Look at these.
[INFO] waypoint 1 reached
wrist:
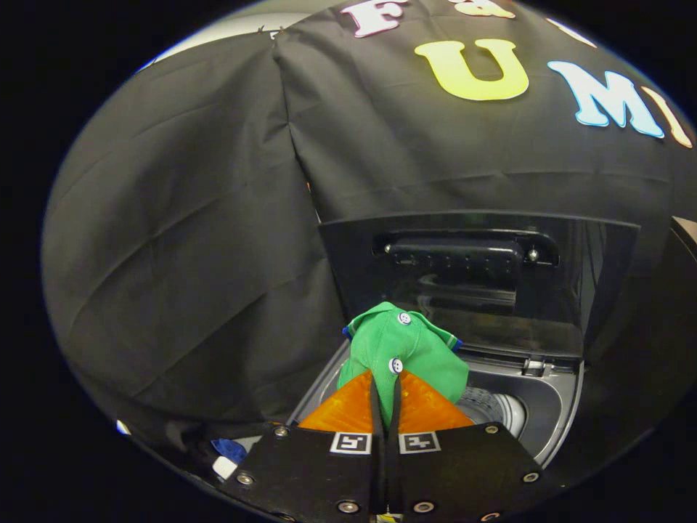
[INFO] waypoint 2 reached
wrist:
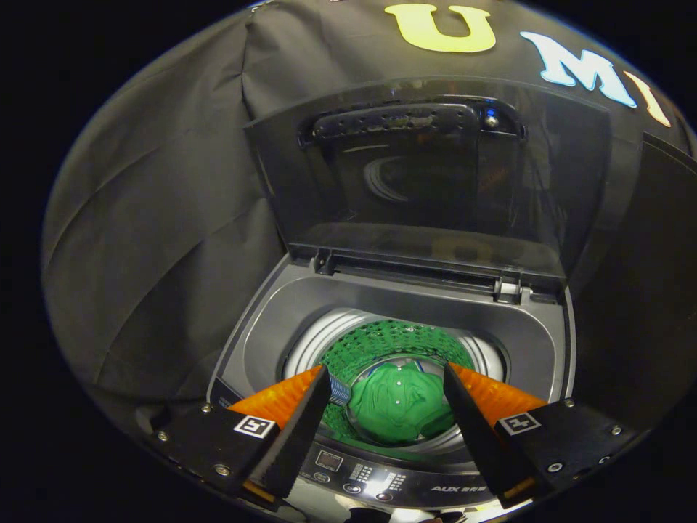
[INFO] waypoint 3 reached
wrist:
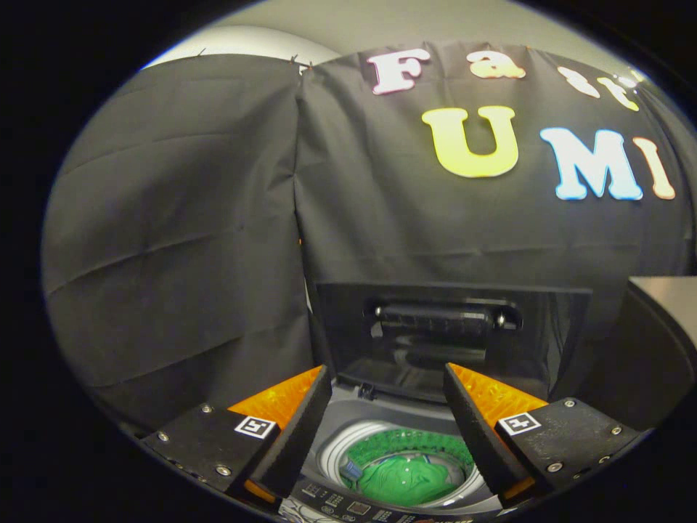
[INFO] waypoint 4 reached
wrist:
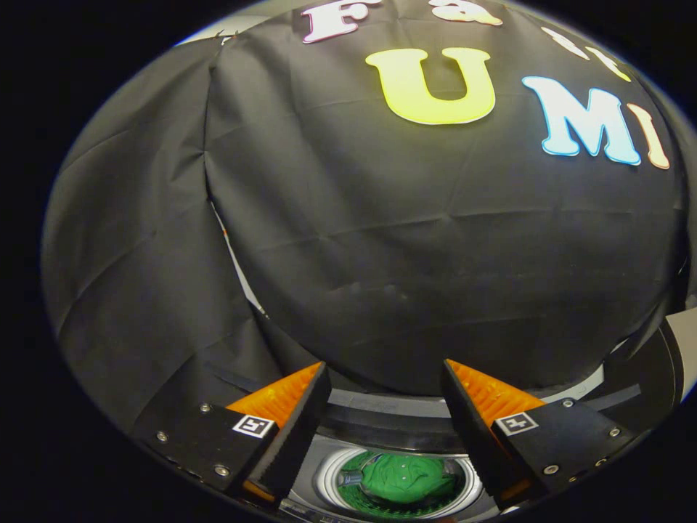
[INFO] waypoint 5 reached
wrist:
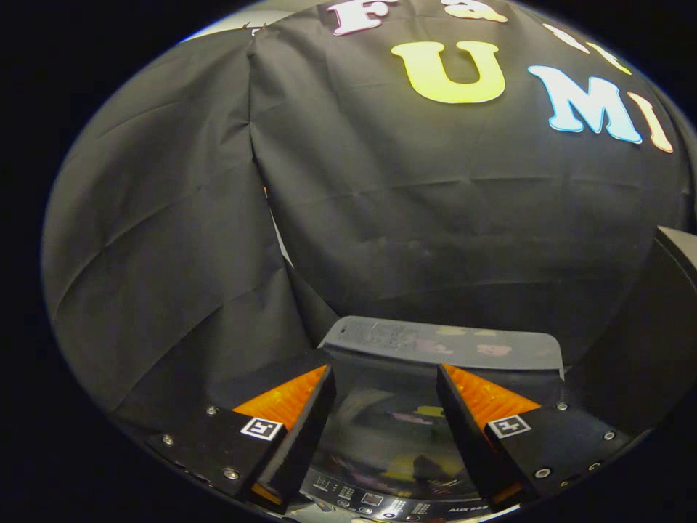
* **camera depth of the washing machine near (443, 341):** 11 inches.
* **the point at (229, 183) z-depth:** 23 inches.
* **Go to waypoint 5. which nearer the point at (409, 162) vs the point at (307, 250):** The point at (409, 162).
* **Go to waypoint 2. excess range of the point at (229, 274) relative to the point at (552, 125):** 22 inches.
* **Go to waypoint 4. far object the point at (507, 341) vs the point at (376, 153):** The point at (507, 341).
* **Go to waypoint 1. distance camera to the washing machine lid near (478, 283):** 9 inches.
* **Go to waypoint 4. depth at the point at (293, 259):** 25 inches.
